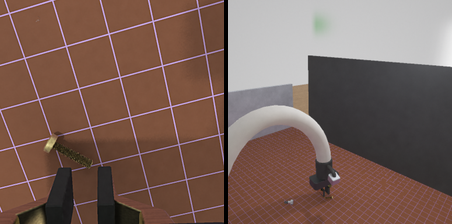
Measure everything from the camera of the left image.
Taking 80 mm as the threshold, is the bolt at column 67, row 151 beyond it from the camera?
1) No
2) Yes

2

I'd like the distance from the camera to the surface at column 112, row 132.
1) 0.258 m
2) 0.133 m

2

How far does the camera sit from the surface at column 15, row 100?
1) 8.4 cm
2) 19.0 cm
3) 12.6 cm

3

